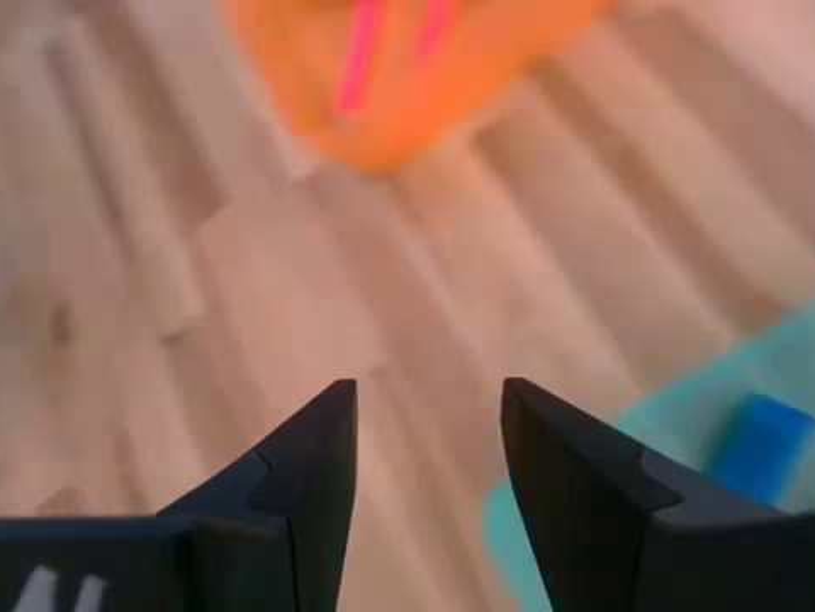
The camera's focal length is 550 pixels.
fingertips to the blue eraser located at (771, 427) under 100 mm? No.
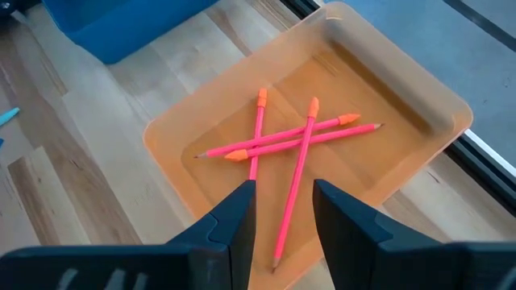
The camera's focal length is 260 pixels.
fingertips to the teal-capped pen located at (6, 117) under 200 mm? No.
